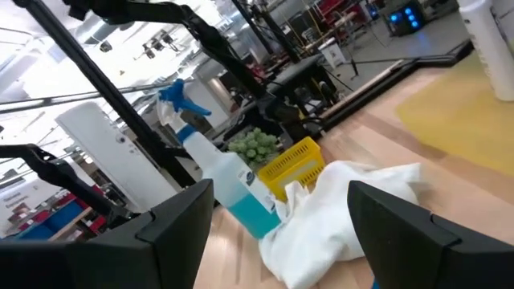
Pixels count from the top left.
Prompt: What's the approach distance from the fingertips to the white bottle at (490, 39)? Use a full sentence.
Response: Along the tool axis, the white bottle at (490, 39) sits beyond the tool tip by 11.1 inches.

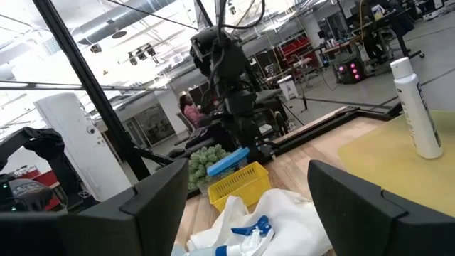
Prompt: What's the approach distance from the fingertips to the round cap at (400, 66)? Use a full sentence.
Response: Along the tool axis, the round cap at (400, 66) sits beyond the tool tip by 12.0 inches.

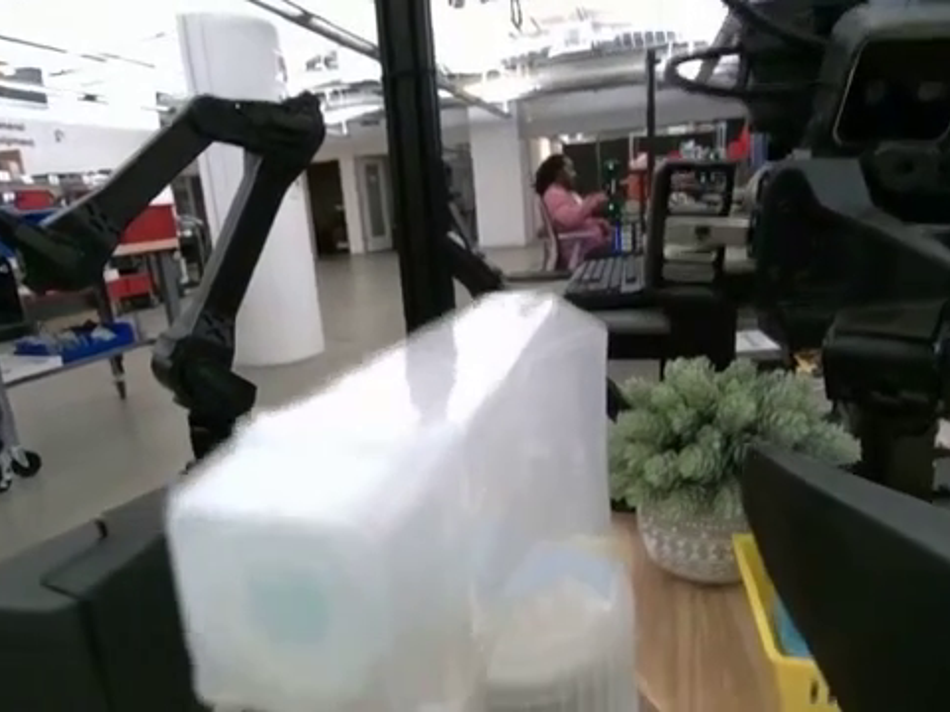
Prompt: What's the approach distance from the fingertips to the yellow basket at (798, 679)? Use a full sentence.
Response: Along the tool axis, the yellow basket at (798, 679) sits beyond the tool tip by 4.8 inches.

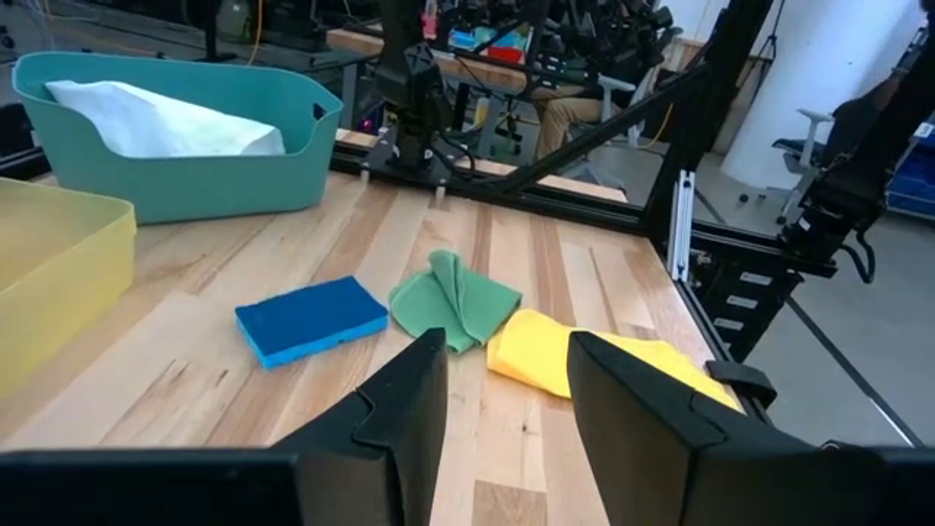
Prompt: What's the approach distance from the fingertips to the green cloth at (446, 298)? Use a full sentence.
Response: Along the tool axis, the green cloth at (446, 298) sits beyond the tool tip by 13.1 inches.

